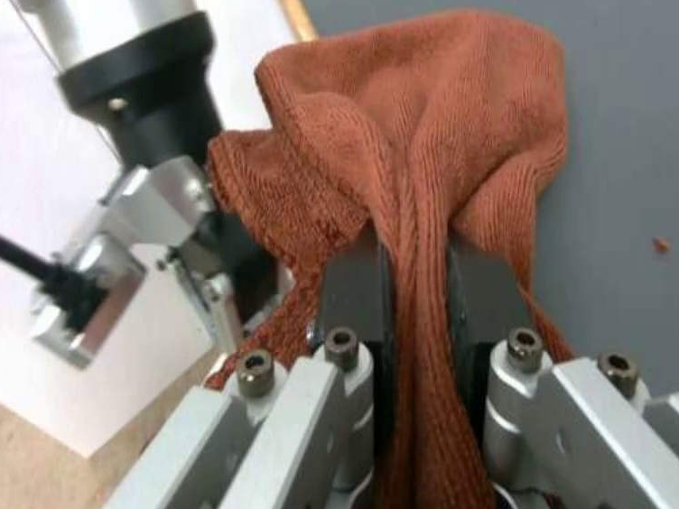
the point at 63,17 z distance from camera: 18.6cm
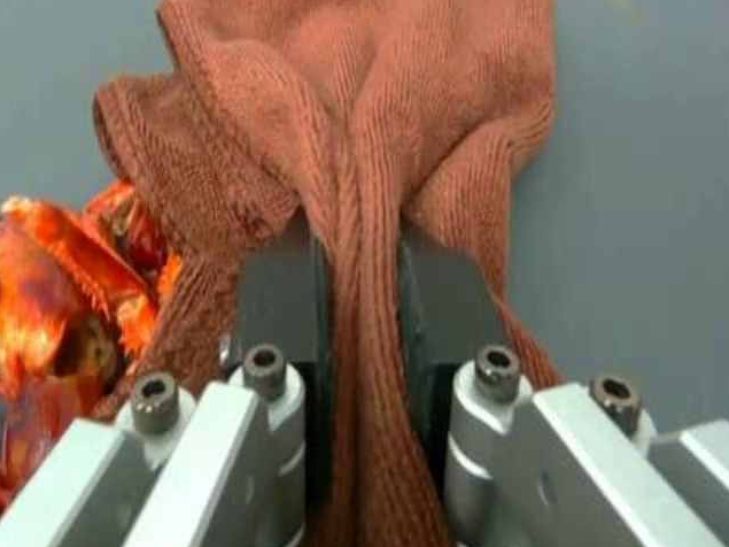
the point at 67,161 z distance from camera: 20.3cm
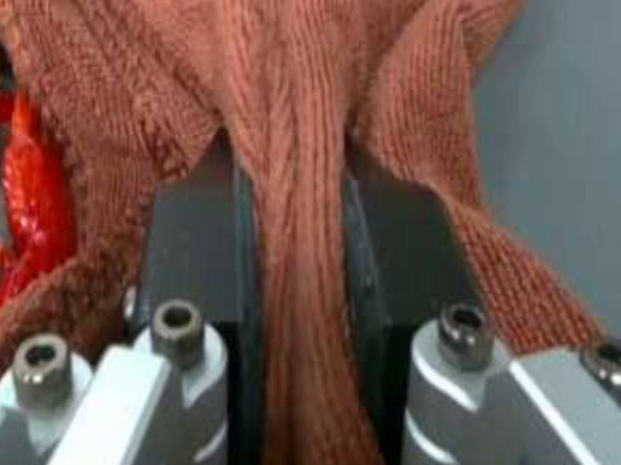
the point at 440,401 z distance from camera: 8.6cm
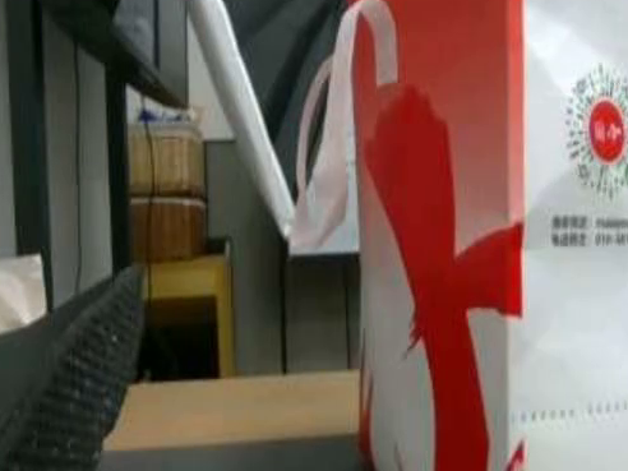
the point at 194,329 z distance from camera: 258.5cm
